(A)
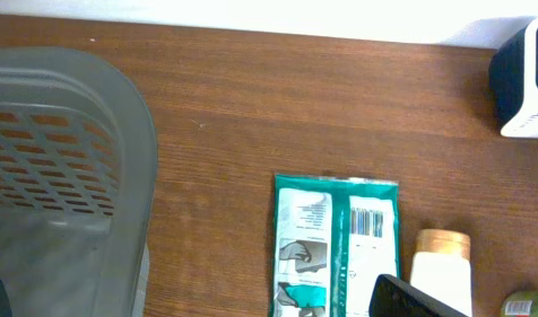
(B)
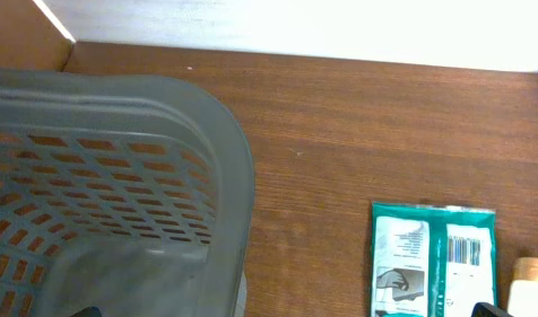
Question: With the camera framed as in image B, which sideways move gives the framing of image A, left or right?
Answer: right

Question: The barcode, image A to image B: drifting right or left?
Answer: right

